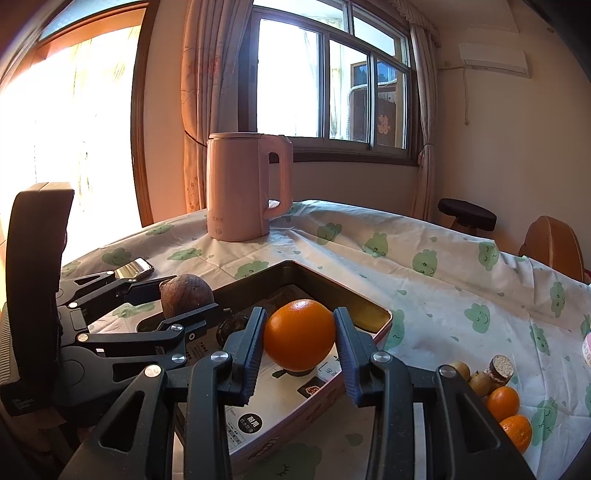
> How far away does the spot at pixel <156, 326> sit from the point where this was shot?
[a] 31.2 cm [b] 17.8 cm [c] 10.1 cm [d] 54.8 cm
[b] 17.8 cm
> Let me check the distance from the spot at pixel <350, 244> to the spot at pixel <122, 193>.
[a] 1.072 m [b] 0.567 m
[a] 1.072 m
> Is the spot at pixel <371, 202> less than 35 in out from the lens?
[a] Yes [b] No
[b] No
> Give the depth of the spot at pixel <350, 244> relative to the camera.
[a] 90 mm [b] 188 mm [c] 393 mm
[c] 393 mm
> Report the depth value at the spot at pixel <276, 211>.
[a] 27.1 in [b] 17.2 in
[b] 17.2 in
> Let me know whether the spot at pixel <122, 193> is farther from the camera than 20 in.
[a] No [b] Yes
[b] Yes
